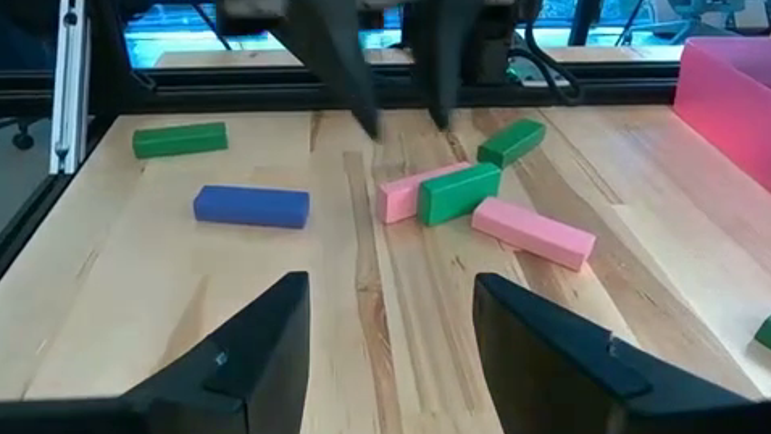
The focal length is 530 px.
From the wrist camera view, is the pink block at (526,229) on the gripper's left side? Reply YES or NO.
NO
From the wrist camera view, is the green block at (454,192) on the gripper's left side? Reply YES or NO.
NO
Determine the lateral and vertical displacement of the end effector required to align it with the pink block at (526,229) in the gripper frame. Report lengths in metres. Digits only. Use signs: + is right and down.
(0.096, 0.077)
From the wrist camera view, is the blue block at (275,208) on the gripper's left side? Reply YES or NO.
YES
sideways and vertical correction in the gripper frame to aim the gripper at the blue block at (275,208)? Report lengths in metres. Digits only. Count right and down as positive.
(-0.066, 0.071)
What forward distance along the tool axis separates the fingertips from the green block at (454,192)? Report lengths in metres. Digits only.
0.238
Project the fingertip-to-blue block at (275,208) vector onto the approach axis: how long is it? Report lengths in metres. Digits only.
0.231
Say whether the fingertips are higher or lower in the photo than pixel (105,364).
higher
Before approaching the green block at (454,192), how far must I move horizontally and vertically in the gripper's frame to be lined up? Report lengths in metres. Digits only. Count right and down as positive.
(0.054, 0.061)
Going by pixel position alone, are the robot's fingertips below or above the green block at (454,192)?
below
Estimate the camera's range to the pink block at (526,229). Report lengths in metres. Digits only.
0.334
